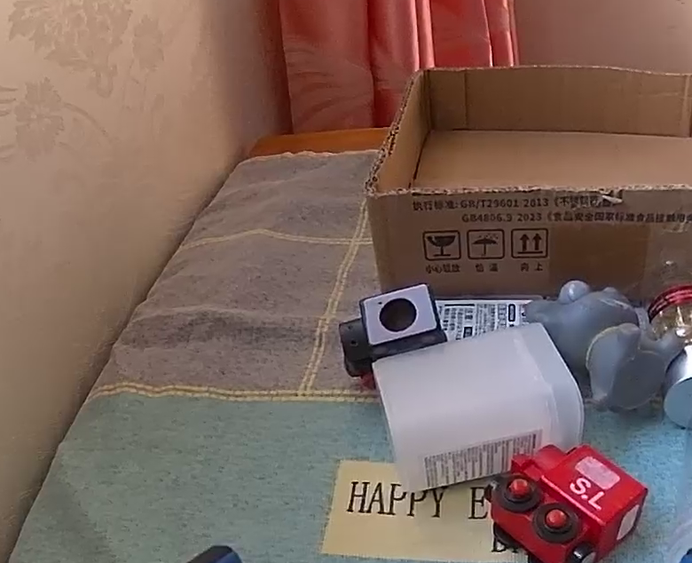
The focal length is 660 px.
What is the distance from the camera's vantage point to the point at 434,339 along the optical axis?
305 mm

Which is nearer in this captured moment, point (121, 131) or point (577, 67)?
point (121, 131)

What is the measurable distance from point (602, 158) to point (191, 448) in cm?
38.4

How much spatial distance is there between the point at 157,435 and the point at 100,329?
0.370ft

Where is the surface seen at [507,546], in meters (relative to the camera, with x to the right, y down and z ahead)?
(0.065, 0.109, 0.251)

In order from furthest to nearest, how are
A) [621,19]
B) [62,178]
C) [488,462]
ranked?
[621,19] > [62,178] > [488,462]

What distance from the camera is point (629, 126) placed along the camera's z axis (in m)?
0.538

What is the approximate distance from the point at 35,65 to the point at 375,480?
0.997 ft

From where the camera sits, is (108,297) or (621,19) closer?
(108,297)

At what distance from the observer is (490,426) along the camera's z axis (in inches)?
10.44

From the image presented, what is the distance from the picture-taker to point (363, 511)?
28.0 cm

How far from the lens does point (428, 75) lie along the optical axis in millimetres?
550

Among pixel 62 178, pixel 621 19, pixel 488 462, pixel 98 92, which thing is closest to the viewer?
pixel 488 462

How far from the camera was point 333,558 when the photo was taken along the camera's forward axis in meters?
0.263

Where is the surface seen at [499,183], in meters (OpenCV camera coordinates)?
(0.112, -0.075, 0.481)

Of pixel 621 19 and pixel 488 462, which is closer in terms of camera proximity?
pixel 488 462

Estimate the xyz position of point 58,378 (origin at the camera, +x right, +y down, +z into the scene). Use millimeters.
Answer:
(-175, 51, 371)

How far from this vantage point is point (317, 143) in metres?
0.622

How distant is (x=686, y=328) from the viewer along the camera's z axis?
285 millimetres

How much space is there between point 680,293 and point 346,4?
481 millimetres

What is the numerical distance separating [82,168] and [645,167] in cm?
41.2

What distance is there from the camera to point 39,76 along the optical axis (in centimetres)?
35.3

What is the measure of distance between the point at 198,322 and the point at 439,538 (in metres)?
0.206
